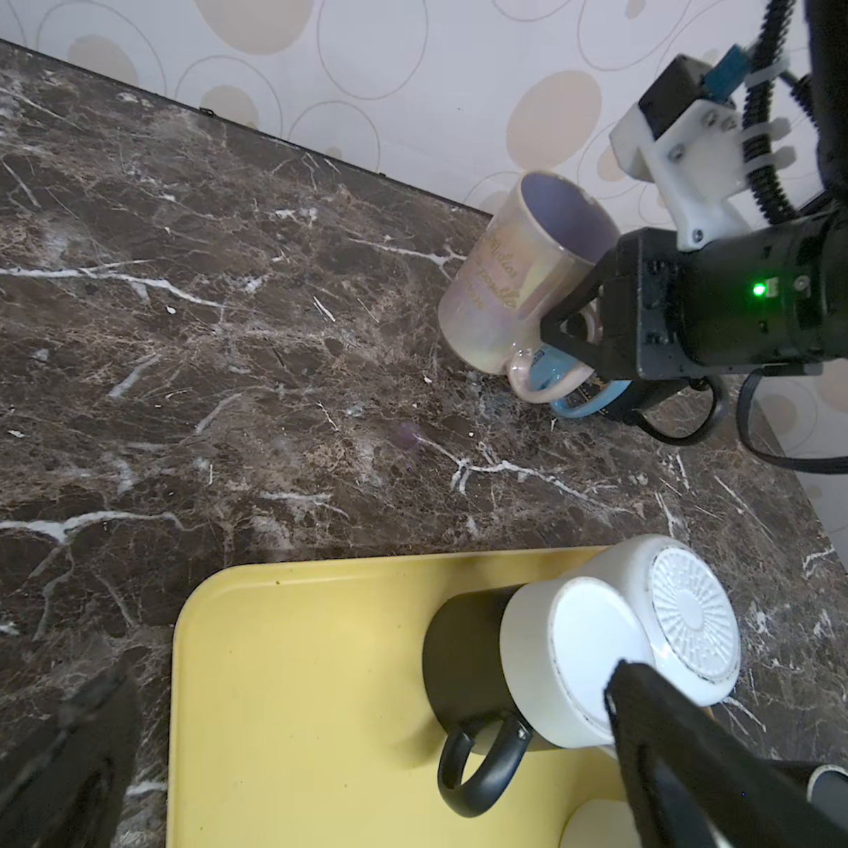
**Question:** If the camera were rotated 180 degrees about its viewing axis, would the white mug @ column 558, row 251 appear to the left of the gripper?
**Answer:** yes

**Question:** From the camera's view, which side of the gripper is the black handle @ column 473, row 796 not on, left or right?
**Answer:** left

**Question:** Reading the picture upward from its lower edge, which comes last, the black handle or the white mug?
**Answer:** the white mug

